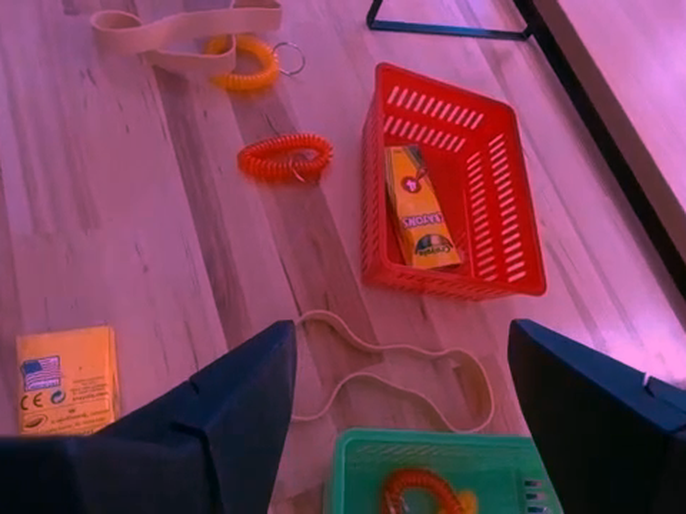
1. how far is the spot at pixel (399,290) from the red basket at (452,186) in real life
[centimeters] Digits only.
11.1
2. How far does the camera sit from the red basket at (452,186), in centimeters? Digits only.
36.6
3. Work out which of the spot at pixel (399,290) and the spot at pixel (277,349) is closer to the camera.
spot at pixel (277,349)
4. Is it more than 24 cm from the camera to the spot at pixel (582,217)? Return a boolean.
true
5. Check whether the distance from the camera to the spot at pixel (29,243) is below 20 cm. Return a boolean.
false
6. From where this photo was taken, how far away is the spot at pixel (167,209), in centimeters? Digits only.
27.5
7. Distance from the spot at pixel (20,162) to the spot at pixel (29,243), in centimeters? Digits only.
4.9
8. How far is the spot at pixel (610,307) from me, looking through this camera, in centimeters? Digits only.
37.4
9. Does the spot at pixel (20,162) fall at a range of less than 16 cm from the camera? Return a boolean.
false
